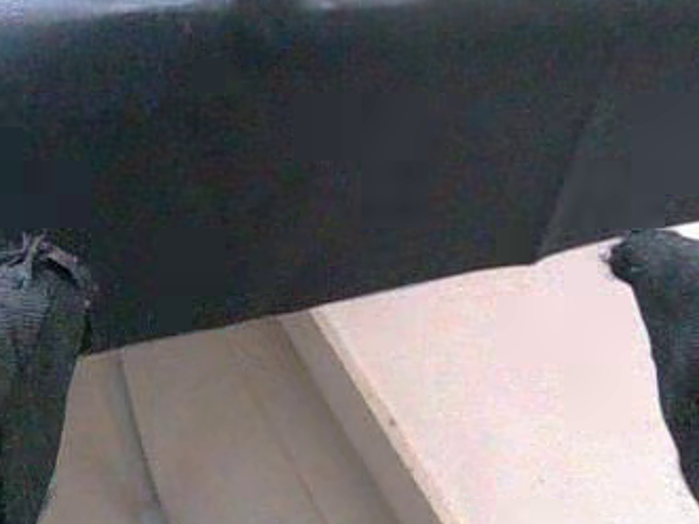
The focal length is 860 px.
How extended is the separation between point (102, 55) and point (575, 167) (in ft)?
0.544

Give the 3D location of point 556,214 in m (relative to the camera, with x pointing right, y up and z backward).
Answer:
(0.070, 0.017, -0.295)

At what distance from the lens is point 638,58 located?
26.9 centimetres

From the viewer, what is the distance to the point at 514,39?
0.786 feet

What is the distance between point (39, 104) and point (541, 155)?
0.159 m

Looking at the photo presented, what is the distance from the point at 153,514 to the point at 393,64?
68.6cm

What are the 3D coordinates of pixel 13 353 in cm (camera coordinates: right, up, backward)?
(-3.1, -0.9, -7.9)

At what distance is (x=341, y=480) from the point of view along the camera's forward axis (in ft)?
2.996

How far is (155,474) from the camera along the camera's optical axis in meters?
0.840

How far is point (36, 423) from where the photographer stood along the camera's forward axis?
8.5 centimetres

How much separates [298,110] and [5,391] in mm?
148

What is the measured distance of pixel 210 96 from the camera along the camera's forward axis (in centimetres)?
19.8

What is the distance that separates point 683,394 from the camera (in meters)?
0.093

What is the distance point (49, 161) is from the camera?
0.607 ft

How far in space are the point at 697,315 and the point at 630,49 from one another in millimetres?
194

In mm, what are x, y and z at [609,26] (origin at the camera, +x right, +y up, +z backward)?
(78, 71, -256)

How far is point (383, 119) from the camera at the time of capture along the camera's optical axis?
0.231 meters

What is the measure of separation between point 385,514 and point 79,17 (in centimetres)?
79.9
